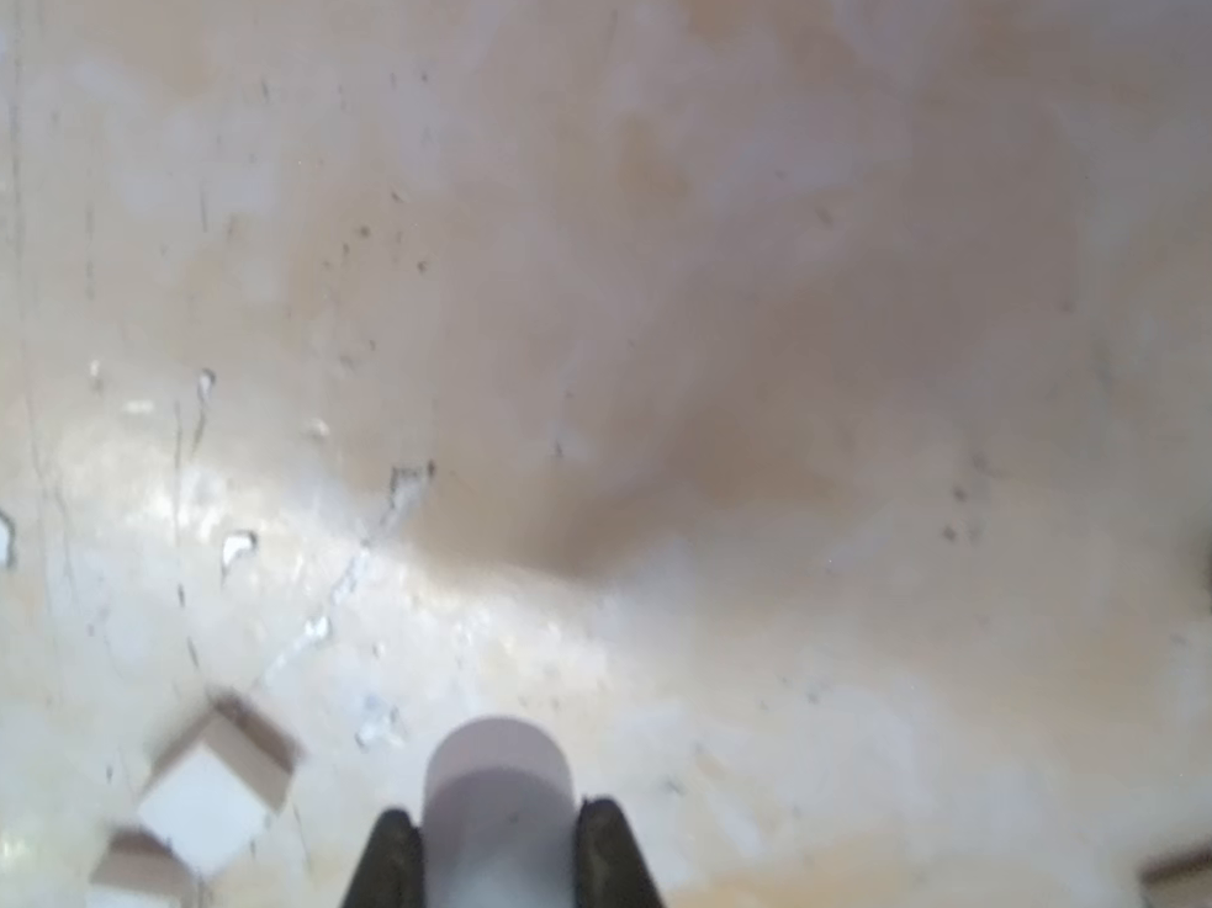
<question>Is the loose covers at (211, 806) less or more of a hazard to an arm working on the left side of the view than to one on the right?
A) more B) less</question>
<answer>A</answer>
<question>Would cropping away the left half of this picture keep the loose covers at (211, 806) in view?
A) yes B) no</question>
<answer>B</answer>
